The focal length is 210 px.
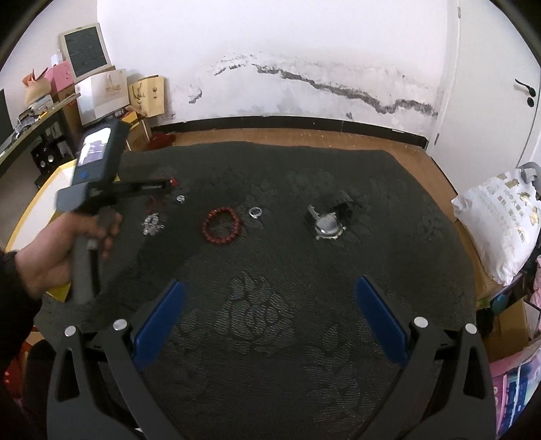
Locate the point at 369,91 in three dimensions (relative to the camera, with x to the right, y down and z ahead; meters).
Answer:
(0.735, -0.981, 1.200)

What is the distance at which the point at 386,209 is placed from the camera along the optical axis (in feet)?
1.06

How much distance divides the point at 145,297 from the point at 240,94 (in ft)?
5.12

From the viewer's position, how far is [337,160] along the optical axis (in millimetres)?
424

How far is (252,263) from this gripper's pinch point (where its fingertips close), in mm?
140

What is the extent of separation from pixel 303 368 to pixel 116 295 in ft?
0.89

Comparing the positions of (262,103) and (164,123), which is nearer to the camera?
(262,103)

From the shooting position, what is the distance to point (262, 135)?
1456 mm

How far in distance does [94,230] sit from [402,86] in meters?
1.85

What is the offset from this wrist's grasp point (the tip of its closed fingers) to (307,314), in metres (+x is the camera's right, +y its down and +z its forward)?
(0.040, 0.069, 0.090)

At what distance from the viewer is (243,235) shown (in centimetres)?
29.6

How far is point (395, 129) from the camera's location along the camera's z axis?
1376 mm

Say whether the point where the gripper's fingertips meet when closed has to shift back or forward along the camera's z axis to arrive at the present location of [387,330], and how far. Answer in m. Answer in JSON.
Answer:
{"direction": "back", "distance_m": 0.057}

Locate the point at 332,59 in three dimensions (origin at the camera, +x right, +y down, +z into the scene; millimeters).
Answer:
(425, -1140, 1072)

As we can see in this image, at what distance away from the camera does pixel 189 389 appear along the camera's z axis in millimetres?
157

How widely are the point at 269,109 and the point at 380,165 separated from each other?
1.29 meters

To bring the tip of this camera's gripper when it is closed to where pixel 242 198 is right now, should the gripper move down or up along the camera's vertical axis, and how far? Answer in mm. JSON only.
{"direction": "up", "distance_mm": 76}

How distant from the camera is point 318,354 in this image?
0.19m

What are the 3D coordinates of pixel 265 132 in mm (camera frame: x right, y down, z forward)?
(-46, -693, 1498)

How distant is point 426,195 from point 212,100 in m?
1.60

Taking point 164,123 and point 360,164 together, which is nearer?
point 360,164

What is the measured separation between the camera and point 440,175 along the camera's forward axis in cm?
116.0

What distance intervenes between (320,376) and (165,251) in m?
0.27

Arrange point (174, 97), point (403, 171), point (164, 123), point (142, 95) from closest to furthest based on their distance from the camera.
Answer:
point (403, 171)
point (142, 95)
point (174, 97)
point (164, 123)

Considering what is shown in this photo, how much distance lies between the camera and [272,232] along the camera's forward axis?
0.981 ft

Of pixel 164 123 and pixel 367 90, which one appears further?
pixel 164 123

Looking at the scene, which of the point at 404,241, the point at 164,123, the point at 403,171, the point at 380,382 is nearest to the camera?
the point at 380,382
